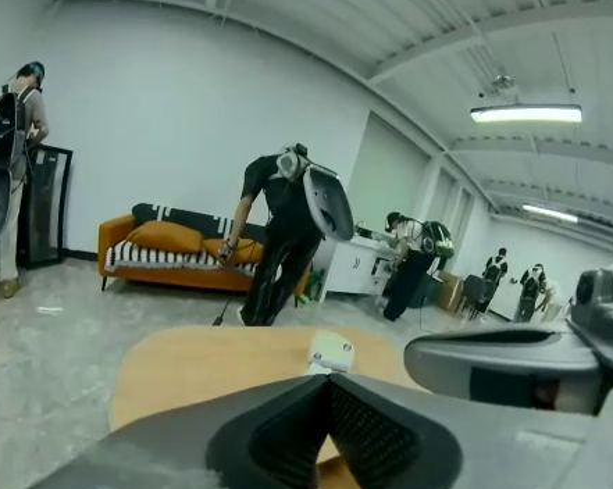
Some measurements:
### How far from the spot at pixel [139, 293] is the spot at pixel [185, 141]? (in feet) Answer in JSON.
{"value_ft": 4.7}

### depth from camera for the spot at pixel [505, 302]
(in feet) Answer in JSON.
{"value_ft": 11.4}

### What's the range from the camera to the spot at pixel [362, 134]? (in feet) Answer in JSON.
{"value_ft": 8.2}

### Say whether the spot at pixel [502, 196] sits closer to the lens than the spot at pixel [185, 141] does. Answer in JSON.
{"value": false}

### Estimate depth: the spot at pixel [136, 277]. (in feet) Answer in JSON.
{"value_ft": 4.3}

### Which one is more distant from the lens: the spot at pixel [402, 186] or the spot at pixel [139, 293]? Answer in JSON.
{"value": "spot at pixel [402, 186]"}

